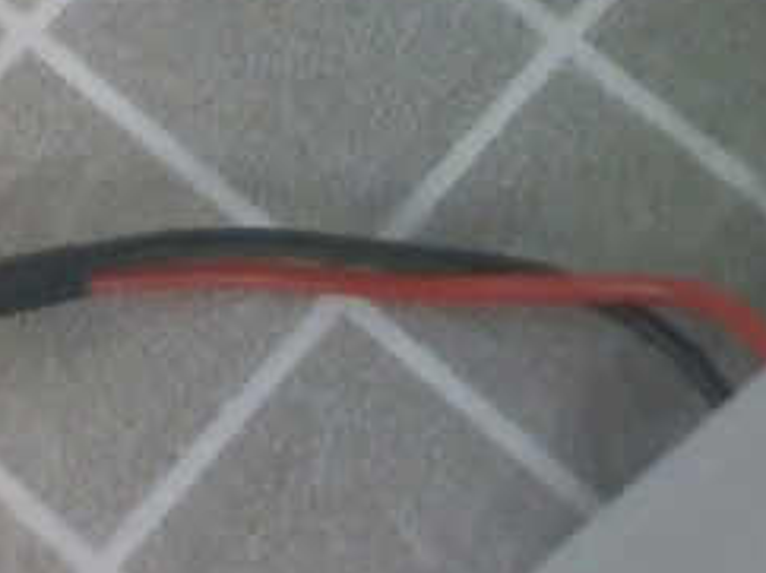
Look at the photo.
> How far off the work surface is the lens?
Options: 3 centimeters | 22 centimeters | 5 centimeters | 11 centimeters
22 centimeters
